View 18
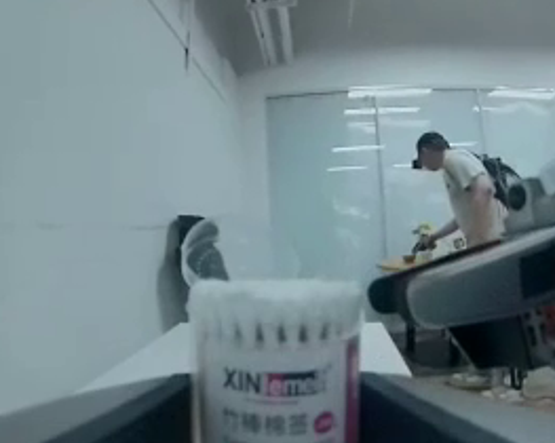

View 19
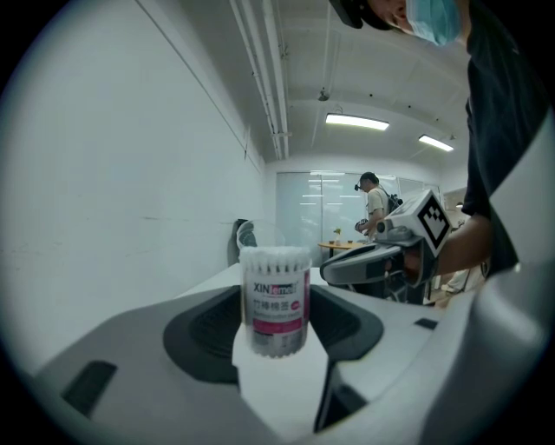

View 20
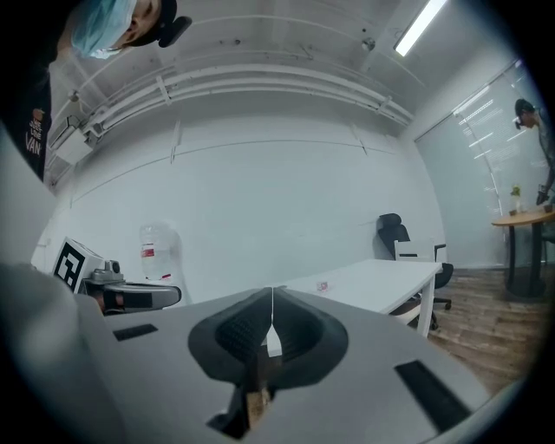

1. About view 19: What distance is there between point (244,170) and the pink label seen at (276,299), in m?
Just about 1.95 m.
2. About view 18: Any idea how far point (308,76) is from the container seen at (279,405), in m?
Roughly 3.31 m.
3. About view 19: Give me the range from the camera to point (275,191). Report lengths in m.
Roughly 3.04 m from the viewpoint.
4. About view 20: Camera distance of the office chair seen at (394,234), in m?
Approximately 1.21 m.
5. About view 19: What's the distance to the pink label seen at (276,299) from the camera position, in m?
I'd estimate 0.07 m.
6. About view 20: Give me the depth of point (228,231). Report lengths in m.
Approximately 1.10 m.
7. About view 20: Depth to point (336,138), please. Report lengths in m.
Point (336,138) sits about 1.49 m away.
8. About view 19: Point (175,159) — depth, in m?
Its depth is about 0.62 m.
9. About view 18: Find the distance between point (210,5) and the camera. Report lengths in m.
The depth is 2.22 m.
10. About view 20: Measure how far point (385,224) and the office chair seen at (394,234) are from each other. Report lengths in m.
I'd say 0.17 m.
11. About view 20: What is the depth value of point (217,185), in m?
The camera is 1.16 m from point (217,185).
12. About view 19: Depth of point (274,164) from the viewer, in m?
Point (274,164) sits about 3.07 m away.
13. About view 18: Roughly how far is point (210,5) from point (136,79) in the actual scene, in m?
It comes to 1.52 m.
